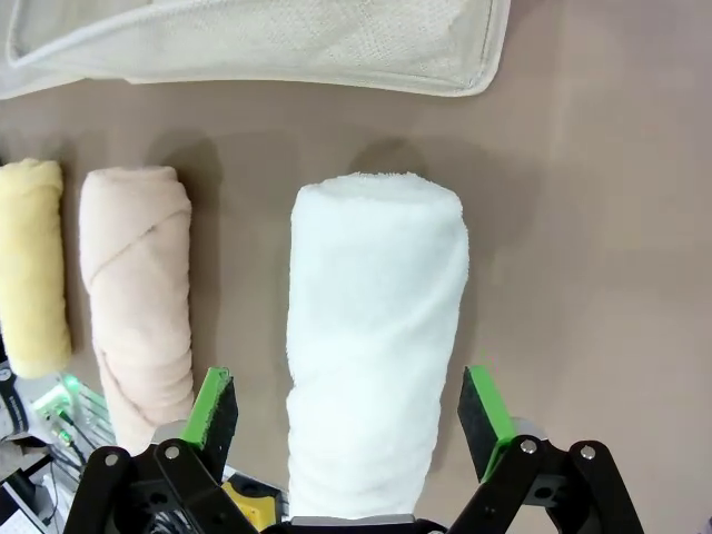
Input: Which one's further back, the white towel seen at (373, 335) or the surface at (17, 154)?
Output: surface at (17, 154)
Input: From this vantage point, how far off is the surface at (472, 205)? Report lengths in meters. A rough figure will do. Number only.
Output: 0.21
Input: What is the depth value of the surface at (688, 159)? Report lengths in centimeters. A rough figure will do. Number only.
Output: 16
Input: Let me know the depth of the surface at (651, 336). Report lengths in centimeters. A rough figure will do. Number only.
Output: 19
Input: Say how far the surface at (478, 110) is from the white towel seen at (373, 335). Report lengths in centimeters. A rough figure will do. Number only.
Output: 13
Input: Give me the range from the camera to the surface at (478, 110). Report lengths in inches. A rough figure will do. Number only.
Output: 8
